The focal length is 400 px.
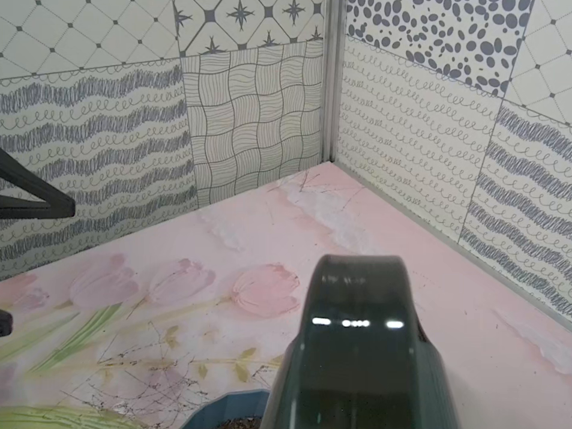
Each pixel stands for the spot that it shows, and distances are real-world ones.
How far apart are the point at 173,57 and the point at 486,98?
1.707 ft

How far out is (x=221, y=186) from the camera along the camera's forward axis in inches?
35.00

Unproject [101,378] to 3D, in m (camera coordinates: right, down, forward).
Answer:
(-0.226, 0.193, 0.541)

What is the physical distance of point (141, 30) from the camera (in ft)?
2.189

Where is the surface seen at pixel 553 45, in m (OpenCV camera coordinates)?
(0.368, -0.216, 0.510)

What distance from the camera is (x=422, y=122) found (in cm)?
74.1

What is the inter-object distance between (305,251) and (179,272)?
21.1 cm

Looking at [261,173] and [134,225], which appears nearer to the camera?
[134,225]

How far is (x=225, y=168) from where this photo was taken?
87.5cm

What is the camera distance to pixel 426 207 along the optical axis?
794 mm

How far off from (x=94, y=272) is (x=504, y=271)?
0.693 metres

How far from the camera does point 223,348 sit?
568mm

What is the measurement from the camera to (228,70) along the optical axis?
777 millimetres

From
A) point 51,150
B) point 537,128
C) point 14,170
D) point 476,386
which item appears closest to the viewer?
point 14,170

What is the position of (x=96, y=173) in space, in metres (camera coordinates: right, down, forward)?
(-0.310, -0.064, 0.733)

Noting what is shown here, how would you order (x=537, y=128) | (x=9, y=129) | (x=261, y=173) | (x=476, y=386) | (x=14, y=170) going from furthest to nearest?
1. (x=261, y=173)
2. (x=9, y=129)
3. (x=537, y=128)
4. (x=476, y=386)
5. (x=14, y=170)

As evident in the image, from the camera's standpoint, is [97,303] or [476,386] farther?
[97,303]

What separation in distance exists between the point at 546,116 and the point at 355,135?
436mm

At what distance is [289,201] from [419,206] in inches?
10.63

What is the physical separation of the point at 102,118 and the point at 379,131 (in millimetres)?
512

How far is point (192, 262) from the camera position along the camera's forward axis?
702mm

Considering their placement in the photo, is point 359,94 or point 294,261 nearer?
point 294,261

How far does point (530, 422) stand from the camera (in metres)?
0.466
